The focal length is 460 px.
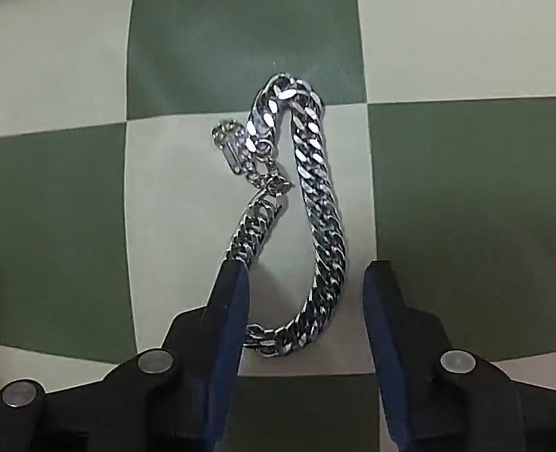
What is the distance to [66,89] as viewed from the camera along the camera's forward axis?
142 mm

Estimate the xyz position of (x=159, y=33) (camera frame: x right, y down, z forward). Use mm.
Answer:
(-39, -61, 136)

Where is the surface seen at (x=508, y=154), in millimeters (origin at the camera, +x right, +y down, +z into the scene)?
(67, -19, 121)

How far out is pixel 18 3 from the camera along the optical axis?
0.14 metres

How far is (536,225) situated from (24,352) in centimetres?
17.9

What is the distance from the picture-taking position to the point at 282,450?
5.34 inches

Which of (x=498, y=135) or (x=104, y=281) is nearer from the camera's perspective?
(x=498, y=135)

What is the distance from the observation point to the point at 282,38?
0.13 meters

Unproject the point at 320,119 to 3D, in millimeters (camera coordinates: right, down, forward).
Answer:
(12, -30, 129)

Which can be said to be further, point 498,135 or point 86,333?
point 86,333

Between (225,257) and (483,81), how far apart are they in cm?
9.2

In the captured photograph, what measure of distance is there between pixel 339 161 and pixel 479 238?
4.7 centimetres

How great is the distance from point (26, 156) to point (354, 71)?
116 millimetres

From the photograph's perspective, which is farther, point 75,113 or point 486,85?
point 75,113

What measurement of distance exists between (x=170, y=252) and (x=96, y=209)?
2.9 centimetres

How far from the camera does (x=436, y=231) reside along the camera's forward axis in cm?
12.6

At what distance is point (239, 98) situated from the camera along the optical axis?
13.2 centimetres

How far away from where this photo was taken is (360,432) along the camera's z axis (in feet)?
0.43

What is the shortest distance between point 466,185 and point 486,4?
5.7 centimetres

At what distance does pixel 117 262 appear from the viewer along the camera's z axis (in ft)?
0.46

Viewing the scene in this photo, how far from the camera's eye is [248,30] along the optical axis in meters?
0.13
